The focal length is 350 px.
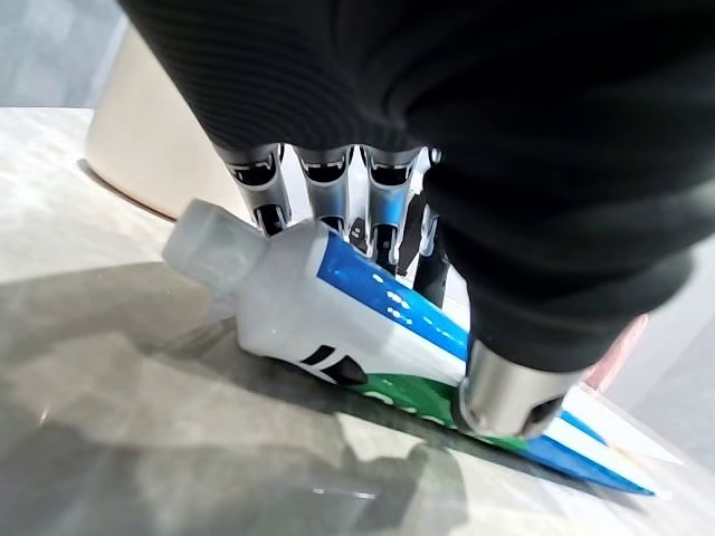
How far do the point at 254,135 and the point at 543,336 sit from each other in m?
0.090

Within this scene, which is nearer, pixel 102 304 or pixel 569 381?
pixel 569 381

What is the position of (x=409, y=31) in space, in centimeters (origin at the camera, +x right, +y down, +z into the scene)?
(0.6, -3.5, 4.7)

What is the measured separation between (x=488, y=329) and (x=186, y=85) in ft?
0.285

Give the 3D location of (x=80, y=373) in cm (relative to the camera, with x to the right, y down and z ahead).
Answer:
(-8.7, 2.6, 10.7)

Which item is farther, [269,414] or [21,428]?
[269,414]

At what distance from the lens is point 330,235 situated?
142mm

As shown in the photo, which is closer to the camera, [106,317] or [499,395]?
[499,395]

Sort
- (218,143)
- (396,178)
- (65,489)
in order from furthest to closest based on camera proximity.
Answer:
(396,178), (218,143), (65,489)

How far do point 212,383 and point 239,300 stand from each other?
0.110ft

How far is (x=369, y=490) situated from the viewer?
127mm

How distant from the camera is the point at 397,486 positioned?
13.5cm

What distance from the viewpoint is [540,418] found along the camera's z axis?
0.324ft

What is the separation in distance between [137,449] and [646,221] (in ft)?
0.405

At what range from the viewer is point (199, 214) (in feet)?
0.403

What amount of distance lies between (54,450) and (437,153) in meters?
0.111

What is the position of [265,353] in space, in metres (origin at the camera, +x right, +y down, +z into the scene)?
(-0.039, 0.026, 0.136)

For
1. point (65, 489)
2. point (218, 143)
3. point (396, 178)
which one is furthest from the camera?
point (396, 178)

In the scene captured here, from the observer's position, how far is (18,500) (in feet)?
0.233

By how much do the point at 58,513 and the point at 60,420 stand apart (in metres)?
0.026

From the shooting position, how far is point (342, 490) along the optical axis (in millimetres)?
121

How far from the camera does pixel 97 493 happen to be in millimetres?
81

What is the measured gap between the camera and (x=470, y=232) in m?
0.063
